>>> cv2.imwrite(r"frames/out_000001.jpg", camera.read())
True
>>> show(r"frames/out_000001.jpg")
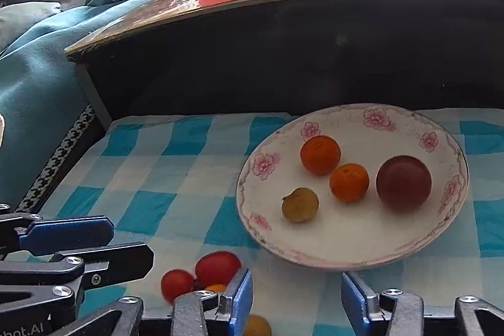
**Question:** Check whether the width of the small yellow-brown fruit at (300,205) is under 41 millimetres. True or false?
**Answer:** true

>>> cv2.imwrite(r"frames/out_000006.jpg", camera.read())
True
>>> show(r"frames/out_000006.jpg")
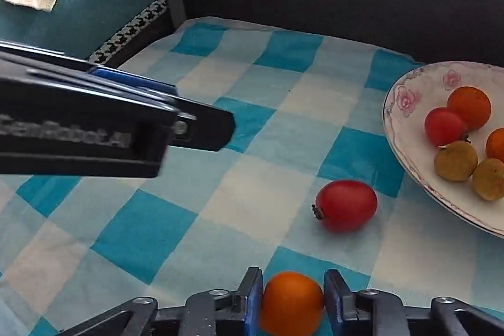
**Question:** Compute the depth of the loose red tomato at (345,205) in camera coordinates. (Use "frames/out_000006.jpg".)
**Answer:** 184 millimetres

